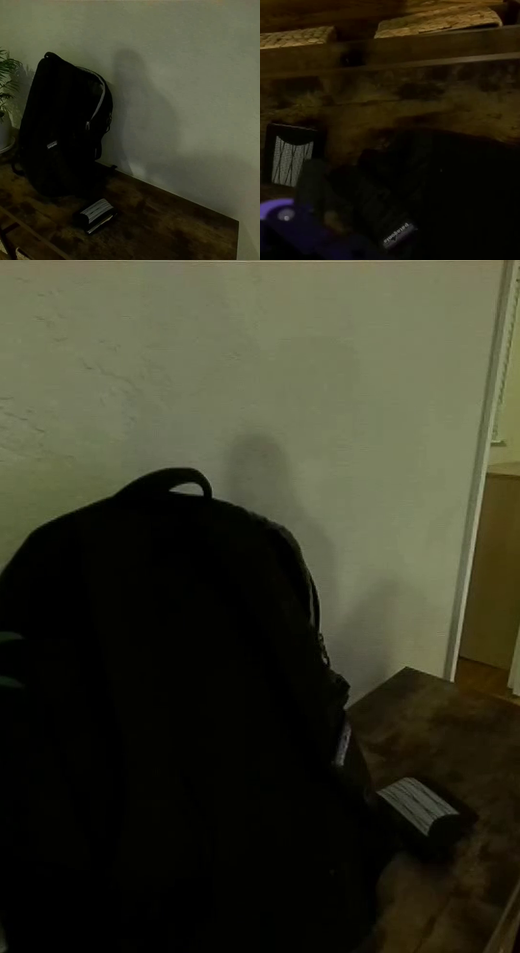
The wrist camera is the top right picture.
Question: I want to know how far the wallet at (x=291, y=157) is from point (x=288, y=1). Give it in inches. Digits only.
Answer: 32.8

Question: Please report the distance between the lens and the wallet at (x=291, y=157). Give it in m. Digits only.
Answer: 0.662

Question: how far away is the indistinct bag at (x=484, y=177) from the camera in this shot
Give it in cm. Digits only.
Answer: 57.9

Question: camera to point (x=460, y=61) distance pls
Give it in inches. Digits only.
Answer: 24.6

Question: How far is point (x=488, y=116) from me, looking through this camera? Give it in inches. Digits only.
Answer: 25.8

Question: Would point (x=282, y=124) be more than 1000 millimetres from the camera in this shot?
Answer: Nope

